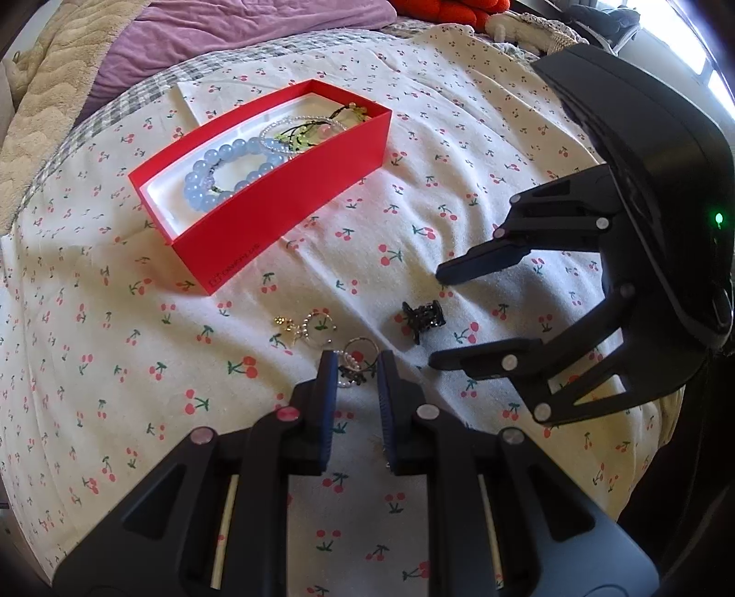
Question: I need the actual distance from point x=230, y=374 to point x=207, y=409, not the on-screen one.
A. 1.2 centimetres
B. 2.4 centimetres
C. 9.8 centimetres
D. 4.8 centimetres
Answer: B. 2.4 centimetres

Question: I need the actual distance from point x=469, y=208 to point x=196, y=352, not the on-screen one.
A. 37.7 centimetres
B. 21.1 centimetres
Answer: B. 21.1 centimetres

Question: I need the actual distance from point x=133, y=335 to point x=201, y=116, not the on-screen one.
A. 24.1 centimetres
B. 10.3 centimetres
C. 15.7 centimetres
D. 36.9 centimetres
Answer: A. 24.1 centimetres

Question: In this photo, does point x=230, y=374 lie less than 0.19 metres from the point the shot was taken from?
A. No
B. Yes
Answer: B. Yes

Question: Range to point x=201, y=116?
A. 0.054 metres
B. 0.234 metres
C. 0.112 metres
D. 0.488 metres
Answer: B. 0.234 metres

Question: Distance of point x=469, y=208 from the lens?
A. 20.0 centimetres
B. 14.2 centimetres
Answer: A. 20.0 centimetres

